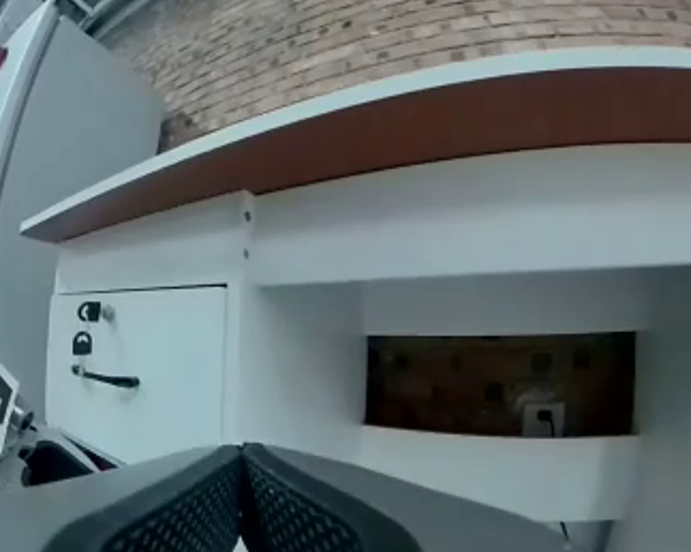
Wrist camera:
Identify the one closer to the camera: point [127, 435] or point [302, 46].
Point [127, 435]
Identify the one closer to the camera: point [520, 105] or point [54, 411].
Point [520, 105]
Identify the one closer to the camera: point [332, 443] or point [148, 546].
Point [148, 546]
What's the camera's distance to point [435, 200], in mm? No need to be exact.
223 mm
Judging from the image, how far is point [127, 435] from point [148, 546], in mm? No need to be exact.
270 mm
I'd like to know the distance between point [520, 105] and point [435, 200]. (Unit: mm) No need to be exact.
79 mm
